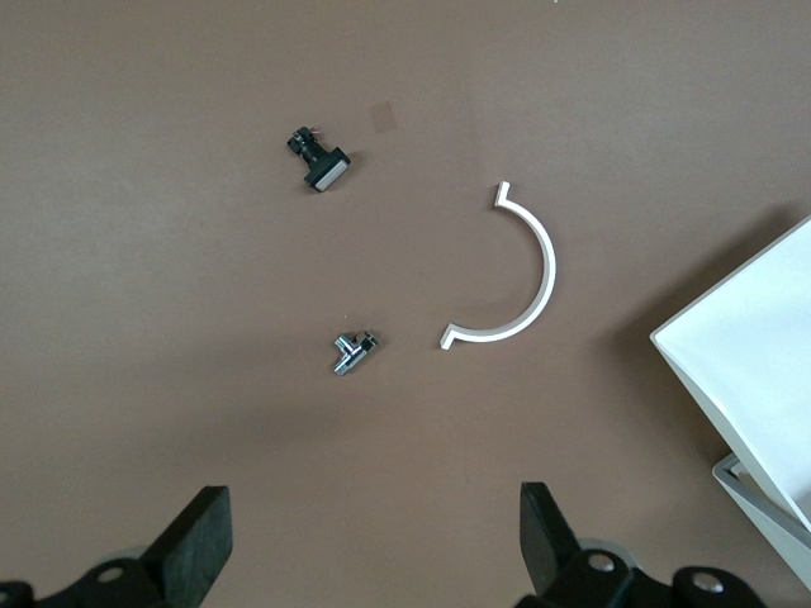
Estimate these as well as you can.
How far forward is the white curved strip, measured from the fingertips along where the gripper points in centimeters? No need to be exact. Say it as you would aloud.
Thirty-nine centimetres.
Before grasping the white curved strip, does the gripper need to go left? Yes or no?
No.
